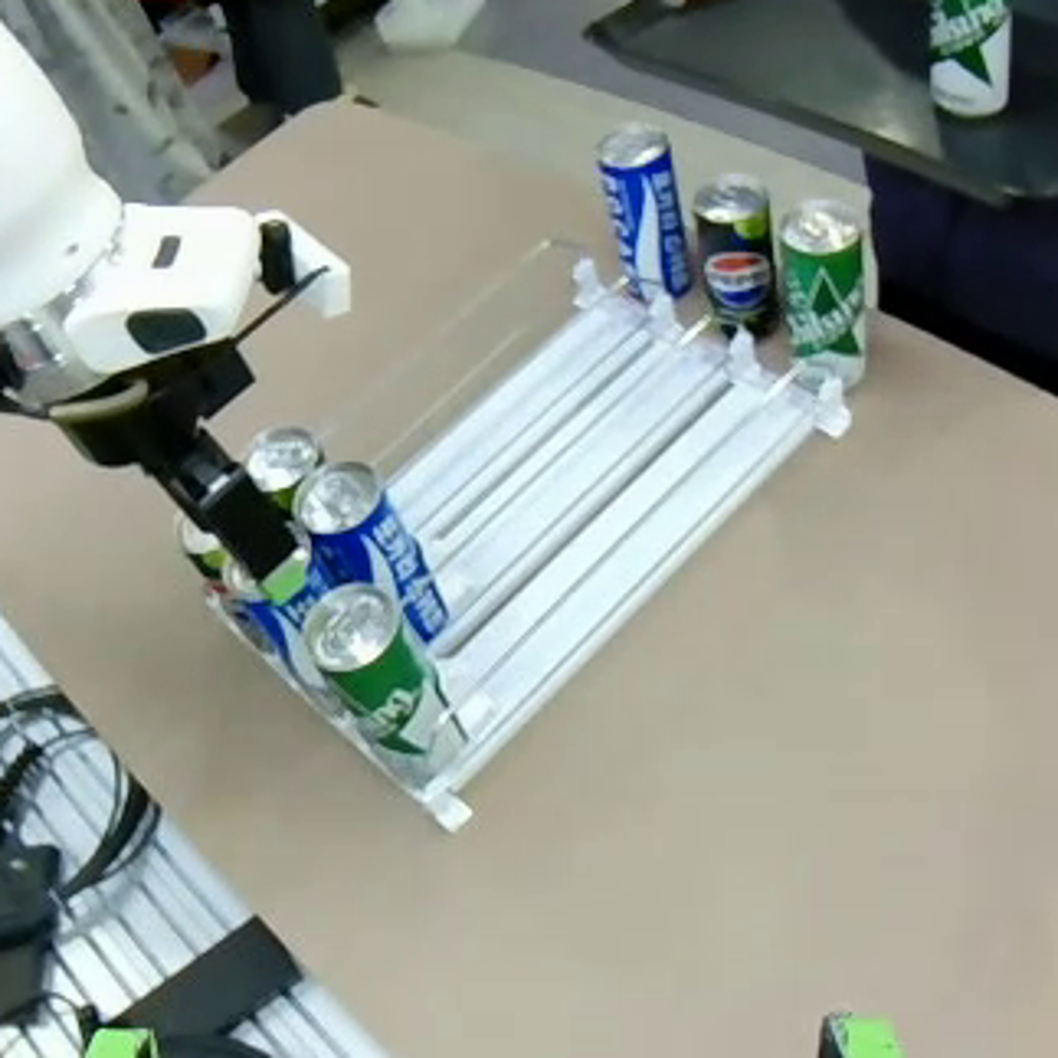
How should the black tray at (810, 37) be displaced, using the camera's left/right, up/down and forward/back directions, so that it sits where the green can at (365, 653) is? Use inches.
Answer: Left by 10.8 inches; down by 16.6 inches; back by 4.8 inches
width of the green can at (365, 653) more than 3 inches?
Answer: No
